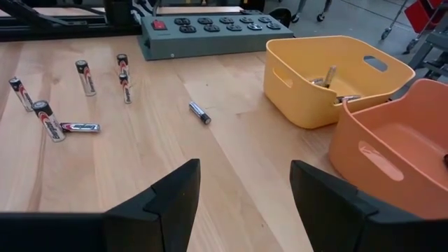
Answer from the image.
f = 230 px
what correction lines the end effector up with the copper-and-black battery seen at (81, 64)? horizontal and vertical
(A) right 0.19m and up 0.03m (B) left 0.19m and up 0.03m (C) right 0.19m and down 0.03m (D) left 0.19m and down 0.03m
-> (B) left 0.19m and up 0.03m
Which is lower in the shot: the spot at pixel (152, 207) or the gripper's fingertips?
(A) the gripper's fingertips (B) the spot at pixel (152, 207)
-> (B) the spot at pixel (152, 207)
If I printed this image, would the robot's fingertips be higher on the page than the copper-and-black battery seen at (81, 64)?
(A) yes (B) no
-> (B) no
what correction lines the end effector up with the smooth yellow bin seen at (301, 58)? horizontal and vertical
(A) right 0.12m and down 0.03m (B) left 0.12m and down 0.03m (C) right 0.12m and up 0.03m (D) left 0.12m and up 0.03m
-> (C) right 0.12m and up 0.03m
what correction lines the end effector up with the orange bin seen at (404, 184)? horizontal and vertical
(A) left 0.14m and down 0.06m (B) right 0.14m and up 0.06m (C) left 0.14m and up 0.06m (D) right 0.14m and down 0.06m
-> (D) right 0.14m and down 0.06m
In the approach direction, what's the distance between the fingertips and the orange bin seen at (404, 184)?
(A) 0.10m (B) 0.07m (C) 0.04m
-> (B) 0.07m
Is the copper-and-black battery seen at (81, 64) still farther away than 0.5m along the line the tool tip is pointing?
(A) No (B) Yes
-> (A) No
